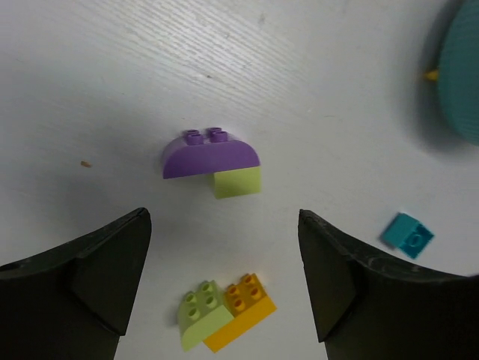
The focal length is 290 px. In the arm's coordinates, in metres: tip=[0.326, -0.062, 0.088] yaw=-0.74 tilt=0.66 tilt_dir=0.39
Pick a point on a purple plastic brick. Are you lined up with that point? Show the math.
Purple plastic brick: pixel (195, 153)
Spot straight below the gripper: (195, 175)
Offset right in the image ≈ -0.005 m
Offset up in the image ≈ 0.023 m
Image right, in the arm's axes = (cos(yaw), sin(yaw)) = (cos(-0.74), sin(-0.74)) = (0.738, -0.674)
Image up, in the arm's axes = (-sin(yaw), cos(yaw)) = (0.674, 0.738)
Move = offset right · image right + offset up · image up = -0.005 · (0.738, -0.674) + 0.023 · (0.674, 0.738) = (0.012, 0.020) m
New position = tip + move = (0.326, -0.062) + (0.012, 0.020) = (0.338, -0.042) m
Length of the move = √(0.012² + 0.020²) = 0.023 m
Lined up (within 0.02 m)? 0.023 ≥ 0.02, so no
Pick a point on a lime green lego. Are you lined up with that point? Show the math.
Lime green lego: pixel (203, 313)
Spot straight below the gripper: (195, 175)
Offset right in the image ≈ -0.002 m
Offset up in the image ≈ -0.106 m
Image right, in the arm's axes = (cos(yaw), sin(yaw)) = (cos(-0.74), sin(-0.74)) = (0.738, -0.674)
Image up, in the arm's axes = (-sin(yaw), cos(yaw)) = (0.674, 0.738)
Move = offset right · image right + offset up · image up = -0.002 · (0.738, -0.674) + (-0.106) · (0.674, 0.738) = (-0.073, -0.077) m
New position = tip + move = (0.326, -0.062) + (-0.073, -0.077) = (0.253, -0.139) m
Length of the move = √((-0.073)² + (-0.077)²) = 0.106 m
Lined up (within 0.02 m)? 0.106 ≥ 0.02, so no
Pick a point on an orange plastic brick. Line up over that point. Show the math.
Orange plastic brick: pixel (250, 304)
Spot straight below the gripper: (195, 175)
Offset right in the image ≈ 0.035 m
Offset up in the image ≈ -0.105 m
Image right, in the arm's axes = (cos(yaw), sin(yaw)) = (cos(-0.74), sin(-0.74)) = (0.738, -0.674)
Image up, in the arm's axes = (-sin(yaw), cos(yaw)) = (0.674, 0.738)
Move = offset right · image right + offset up · image up = 0.035 · (0.738, -0.674) + (-0.105) · (0.674, 0.738) = (-0.045, -0.101) m
New position = tip + move = (0.326, -0.062) + (-0.045, -0.101) = (0.281, -0.163) m
Length of the move = √((-0.045)² + (-0.101)²) = 0.111 m
Lined up already (within 0.02 m)? 0.111 ≥ 0.02, so no
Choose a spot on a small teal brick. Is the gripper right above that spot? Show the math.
Small teal brick: pixel (406, 234)
Spot straight below the gripper: (195, 175)
Offset right in the image ≈ 0.189 m
Offset up in the image ≈ -0.066 m
Image right, in the arm's axes = (cos(yaw), sin(yaw)) = (cos(-0.74), sin(-0.74)) = (0.738, -0.674)
Image up, in the arm's axes = (-sin(yaw), cos(yaw)) = (0.674, 0.738)
Move = offset right · image right + offset up · image up = 0.189 · (0.738, -0.674) + (-0.066) · (0.674, 0.738) = (0.095, -0.176) m
New position = tip + move = (0.326, -0.062) + (0.095, -0.176) = (0.421, -0.238) m
Length of the move = √(0.095² + (-0.176)²) = 0.200 m
Lined up (within 0.02 m)? 0.200 ≥ 0.02, so no
